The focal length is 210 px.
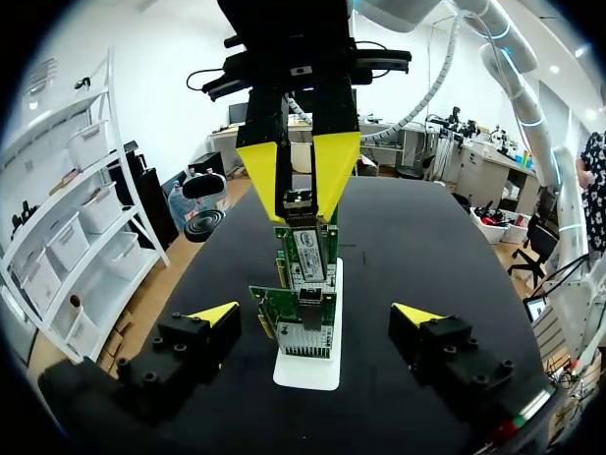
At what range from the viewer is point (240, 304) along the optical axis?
30.4cm

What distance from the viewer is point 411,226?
0.439m

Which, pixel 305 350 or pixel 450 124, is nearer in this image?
pixel 305 350

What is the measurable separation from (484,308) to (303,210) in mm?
371

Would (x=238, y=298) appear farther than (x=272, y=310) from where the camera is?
Yes

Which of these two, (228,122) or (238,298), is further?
(228,122)

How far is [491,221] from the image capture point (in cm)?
127.5

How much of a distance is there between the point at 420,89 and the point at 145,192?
3480mm

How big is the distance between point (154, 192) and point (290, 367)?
180.1 centimetres

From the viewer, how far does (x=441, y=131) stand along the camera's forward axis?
6.195 ft

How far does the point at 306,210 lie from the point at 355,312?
241 mm

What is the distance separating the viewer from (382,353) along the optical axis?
22.0cm

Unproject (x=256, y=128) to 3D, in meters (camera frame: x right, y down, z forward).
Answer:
(-0.026, -0.054, 0.102)

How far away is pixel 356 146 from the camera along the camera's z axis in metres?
0.084

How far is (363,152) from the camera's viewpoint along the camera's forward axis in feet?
8.773

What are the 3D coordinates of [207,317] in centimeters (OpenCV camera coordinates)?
(-4.4, 4.1, 8.2)

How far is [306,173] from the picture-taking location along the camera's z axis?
6.253 ft

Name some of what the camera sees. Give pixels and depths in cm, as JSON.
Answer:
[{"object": "small silvery optical module", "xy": [300, 200], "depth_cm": 9.2}]
